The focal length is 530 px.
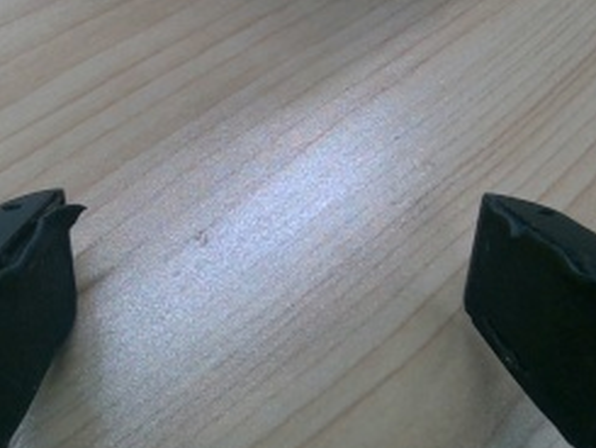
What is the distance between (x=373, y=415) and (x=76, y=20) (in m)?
0.119

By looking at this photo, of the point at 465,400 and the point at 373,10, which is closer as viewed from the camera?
the point at 465,400

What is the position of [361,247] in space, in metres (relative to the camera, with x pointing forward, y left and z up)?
(0.117, -0.013, -0.005)

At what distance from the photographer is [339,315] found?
0.109 metres

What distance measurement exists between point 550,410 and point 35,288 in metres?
0.077

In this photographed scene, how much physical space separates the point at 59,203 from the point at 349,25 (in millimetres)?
96

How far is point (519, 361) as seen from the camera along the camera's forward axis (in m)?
0.085

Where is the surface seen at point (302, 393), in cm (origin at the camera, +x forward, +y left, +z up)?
(10.1, -0.1, -3.2)

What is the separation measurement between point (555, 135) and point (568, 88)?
0.056 feet

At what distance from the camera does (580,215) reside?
0.130m

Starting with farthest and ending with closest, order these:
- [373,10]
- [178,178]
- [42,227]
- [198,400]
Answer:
[373,10]
[178,178]
[198,400]
[42,227]

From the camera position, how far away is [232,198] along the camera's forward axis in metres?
0.117

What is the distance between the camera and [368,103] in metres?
0.136

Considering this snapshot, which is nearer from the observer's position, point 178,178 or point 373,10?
point 178,178

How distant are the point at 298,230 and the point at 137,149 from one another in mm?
41

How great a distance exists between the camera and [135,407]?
94mm

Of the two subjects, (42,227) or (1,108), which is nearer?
(42,227)

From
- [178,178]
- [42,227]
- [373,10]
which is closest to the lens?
[42,227]

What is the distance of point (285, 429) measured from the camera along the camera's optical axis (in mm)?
97

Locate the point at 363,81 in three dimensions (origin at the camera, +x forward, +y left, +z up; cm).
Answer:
(13.9, -1.6, 3.6)

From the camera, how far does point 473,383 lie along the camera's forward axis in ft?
0.353

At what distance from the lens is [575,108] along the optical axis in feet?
0.479

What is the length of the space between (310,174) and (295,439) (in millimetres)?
58
